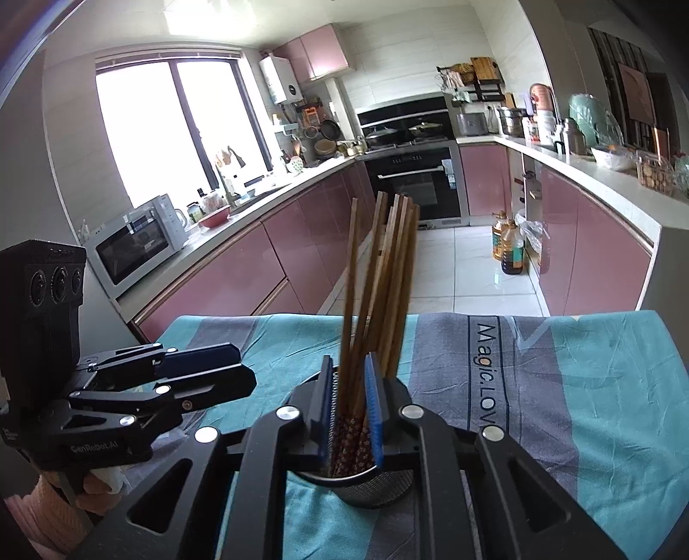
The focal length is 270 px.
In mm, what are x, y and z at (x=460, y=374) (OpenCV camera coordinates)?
(115, 77, 243)

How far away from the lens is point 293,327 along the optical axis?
1.273ft

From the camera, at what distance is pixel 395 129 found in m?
2.029

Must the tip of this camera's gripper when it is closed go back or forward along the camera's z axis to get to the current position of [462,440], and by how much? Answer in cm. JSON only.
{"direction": "back", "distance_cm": 6.2}

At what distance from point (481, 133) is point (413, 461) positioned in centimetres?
239.2

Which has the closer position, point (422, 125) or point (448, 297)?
point (448, 297)

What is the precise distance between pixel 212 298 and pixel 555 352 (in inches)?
38.56

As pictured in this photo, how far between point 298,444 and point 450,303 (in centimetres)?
148.5

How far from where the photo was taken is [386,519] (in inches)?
6.12

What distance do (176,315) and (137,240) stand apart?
348 millimetres

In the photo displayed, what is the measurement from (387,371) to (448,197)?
223.5 centimetres

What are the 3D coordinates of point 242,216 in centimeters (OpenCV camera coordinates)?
(-45.0, -35.5, 104.4)

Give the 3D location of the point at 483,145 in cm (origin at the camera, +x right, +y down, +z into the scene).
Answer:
(107.2, -119.9, 161.8)

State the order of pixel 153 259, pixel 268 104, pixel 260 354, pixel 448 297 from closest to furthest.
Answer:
pixel 260 354 < pixel 153 259 < pixel 448 297 < pixel 268 104

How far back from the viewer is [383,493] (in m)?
0.151

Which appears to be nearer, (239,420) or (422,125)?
(239,420)

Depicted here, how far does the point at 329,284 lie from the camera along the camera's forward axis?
5.593ft

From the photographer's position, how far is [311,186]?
60.30 inches

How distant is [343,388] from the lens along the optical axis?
16.4 cm

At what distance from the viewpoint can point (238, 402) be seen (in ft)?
1.003

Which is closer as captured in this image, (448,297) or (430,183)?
(448,297)

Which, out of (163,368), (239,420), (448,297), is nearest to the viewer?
(163,368)

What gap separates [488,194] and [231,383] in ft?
7.633

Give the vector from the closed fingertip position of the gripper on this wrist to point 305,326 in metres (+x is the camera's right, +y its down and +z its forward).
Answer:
(-0.061, 0.004, 0.250)

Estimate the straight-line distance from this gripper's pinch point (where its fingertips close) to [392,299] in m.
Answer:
0.051

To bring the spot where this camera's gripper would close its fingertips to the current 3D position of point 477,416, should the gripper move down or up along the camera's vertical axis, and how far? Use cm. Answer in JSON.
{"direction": "down", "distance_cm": 7.1}

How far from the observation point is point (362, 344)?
0.160 m
